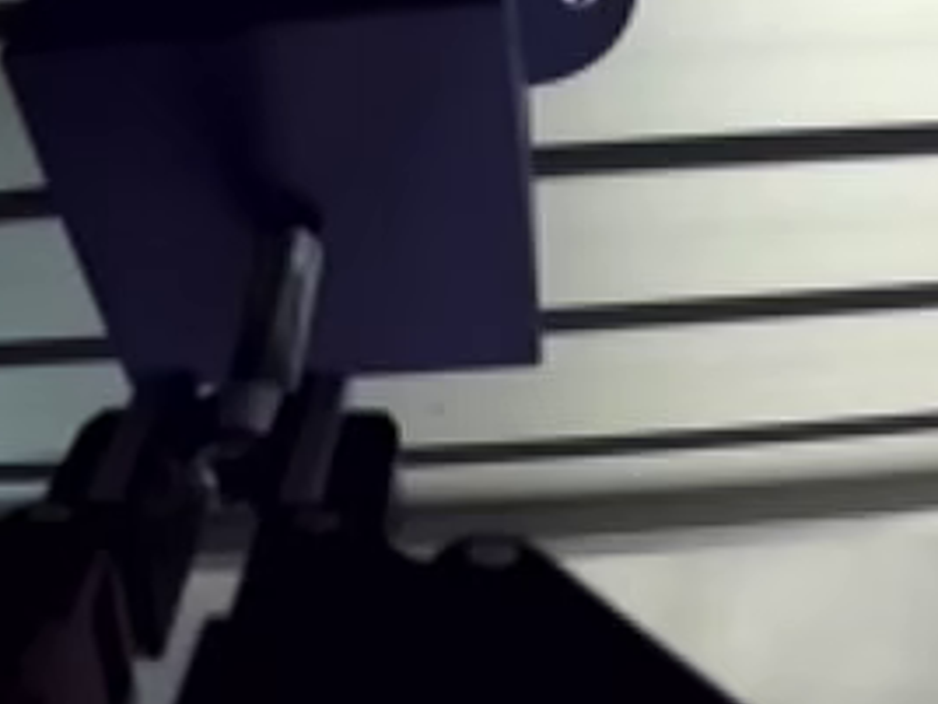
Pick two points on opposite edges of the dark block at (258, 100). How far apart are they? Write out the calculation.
Real size ≈ 7.3 cm
Endpoints: (30, 122), (518, 77)
Size in pixels = sqrt((518 - 30)^2 + (122 - 77)^2) = 490 px
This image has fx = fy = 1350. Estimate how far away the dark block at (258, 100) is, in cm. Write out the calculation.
Distance = focal length * real size / size in pixels = 1350 * 7.3 / 490 = 20.1 cm
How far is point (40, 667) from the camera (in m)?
0.112
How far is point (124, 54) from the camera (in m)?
0.185
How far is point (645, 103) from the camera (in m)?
0.279
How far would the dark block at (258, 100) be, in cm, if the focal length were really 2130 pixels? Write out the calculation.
Distance = focal length * real size / size in pixels = 2130 * 7.3 / 490 = 31.7 cm
